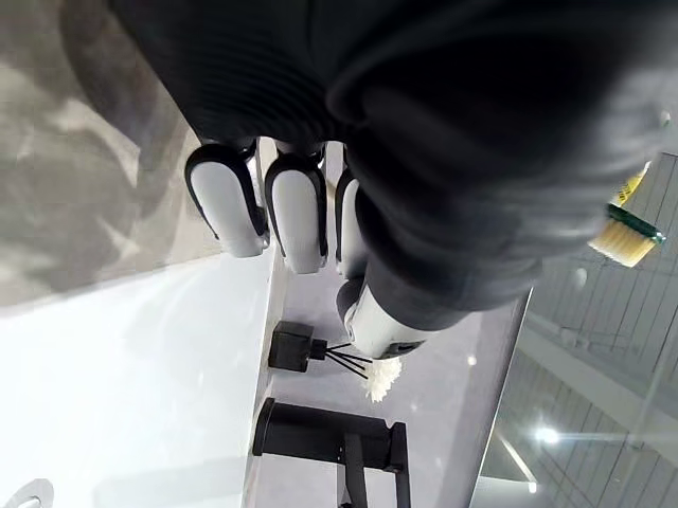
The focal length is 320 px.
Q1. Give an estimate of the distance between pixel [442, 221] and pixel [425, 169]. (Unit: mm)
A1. 12 mm

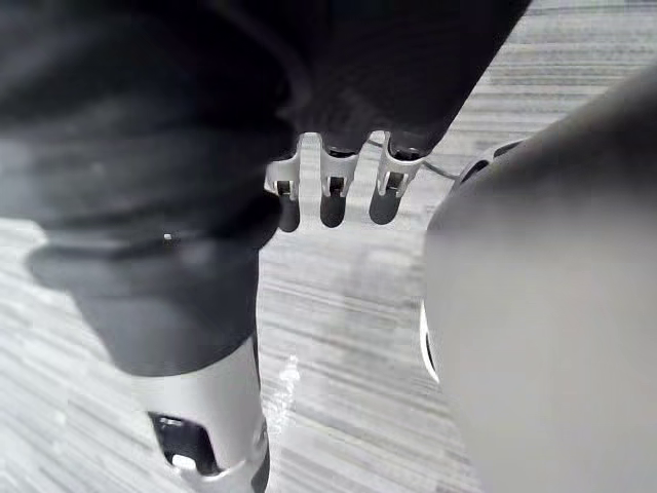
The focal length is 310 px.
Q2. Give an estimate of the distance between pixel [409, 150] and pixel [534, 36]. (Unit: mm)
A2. 592 mm

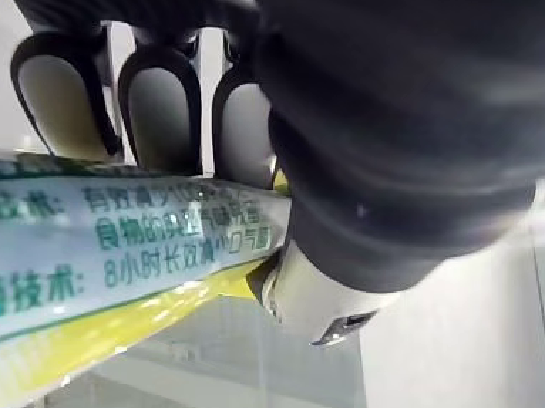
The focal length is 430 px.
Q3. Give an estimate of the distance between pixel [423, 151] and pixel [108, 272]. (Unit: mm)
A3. 51 mm

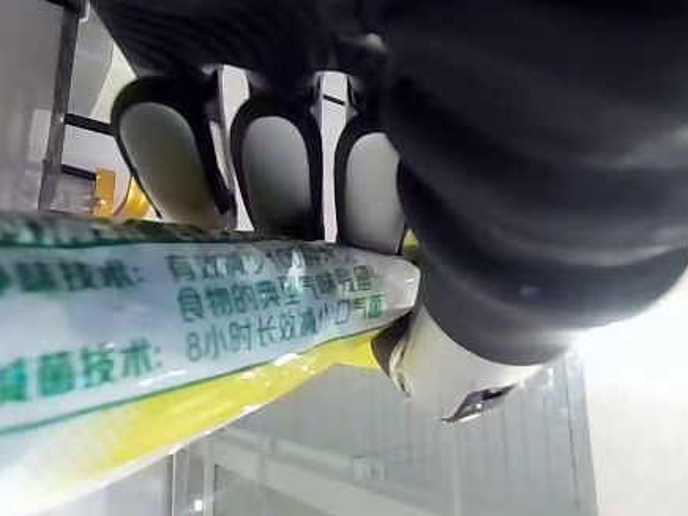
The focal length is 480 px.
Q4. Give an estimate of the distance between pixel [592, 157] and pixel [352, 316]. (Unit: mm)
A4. 55 mm

